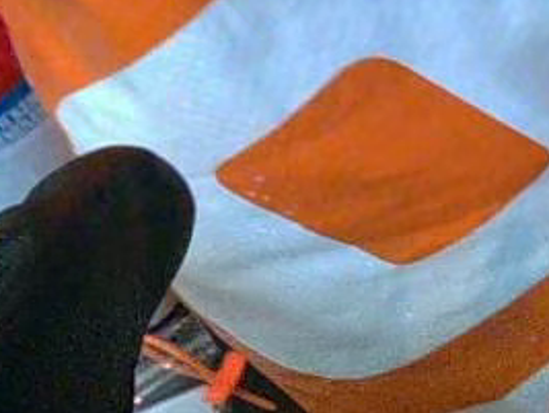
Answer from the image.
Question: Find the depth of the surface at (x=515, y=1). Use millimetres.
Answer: 184 millimetres.

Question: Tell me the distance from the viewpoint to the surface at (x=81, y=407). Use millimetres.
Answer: 77 millimetres or so.

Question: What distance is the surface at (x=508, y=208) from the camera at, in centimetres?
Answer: Its depth is about 22 centimetres.

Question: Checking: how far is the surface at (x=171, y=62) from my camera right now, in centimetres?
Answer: About 19 centimetres.

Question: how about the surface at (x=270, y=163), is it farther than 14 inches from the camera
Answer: Nope

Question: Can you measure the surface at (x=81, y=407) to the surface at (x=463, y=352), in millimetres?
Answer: roughly 197 millimetres

